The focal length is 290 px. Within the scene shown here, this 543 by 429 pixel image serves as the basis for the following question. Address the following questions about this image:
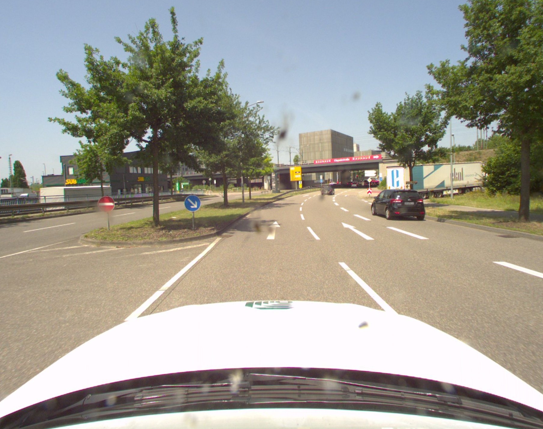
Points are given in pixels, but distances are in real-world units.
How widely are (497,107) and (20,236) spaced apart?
17.9 meters

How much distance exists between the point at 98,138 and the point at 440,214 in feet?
52.0

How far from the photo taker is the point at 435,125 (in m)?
18.7

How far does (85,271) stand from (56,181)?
44497mm

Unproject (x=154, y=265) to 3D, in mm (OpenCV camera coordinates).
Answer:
(-2436, 1044, 6088)

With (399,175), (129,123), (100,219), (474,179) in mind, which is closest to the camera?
(129,123)

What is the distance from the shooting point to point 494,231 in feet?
35.1

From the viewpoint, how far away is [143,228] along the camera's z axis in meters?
11.1

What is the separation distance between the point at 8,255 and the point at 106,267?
3.60 meters

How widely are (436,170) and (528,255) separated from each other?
30.3 metres

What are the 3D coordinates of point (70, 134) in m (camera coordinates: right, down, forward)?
(-6.62, -2.61, 9.21)

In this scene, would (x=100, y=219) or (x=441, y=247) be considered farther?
(x=100, y=219)

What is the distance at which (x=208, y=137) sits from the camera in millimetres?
10508

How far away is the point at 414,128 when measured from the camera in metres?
19.0

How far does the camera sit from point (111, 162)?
23659mm

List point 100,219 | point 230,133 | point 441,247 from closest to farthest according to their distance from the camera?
point 441,247
point 100,219
point 230,133

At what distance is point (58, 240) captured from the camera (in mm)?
9802

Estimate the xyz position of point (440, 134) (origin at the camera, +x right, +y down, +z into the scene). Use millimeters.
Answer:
(11225, -5251, 19239)

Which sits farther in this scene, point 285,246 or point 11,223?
point 11,223

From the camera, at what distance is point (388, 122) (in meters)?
19.9

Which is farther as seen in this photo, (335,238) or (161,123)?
(161,123)

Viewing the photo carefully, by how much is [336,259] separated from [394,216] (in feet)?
28.5

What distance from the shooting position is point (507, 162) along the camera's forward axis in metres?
25.3
